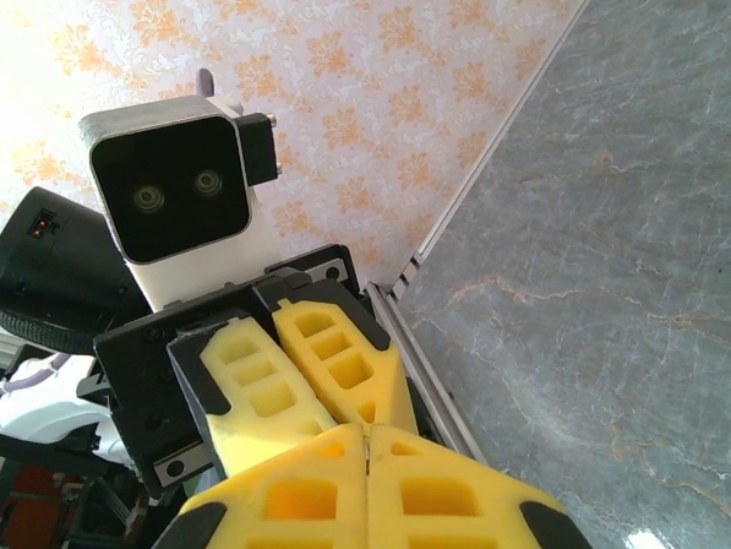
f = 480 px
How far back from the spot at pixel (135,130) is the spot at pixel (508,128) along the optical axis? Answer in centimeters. 45.5
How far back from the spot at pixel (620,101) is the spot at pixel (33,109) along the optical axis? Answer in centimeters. 9.7
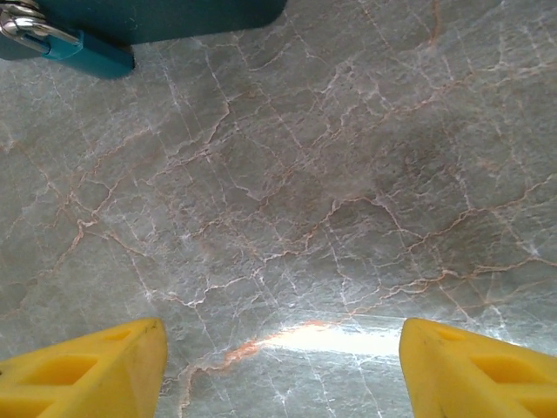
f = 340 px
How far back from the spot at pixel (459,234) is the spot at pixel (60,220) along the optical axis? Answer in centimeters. 7.1
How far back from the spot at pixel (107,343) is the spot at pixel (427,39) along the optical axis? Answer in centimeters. 3.3
